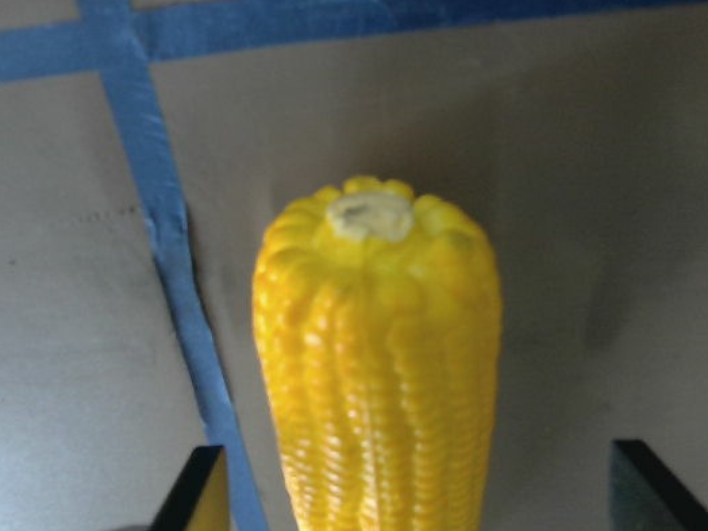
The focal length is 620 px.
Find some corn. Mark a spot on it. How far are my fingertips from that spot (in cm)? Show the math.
Where the fingertips would meet: pixel (412, 457), depth ≈ 16.0 cm
Corn: pixel (377, 299), depth ≈ 11.0 cm
Forward = object depth - fingertip depth = 11.0 - 16.0 = -5.0 cm
Right of the fingertips ≈ -1.0 cm
Down from the fingertips ≈ -4.6 cm
Total distance = √(forward² + right² + down²) = √((-5.0)² + (-1.0)² + (-4.6)²) = 6.9 cm
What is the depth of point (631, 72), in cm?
13.2
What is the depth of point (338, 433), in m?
0.121
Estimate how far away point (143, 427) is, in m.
0.182
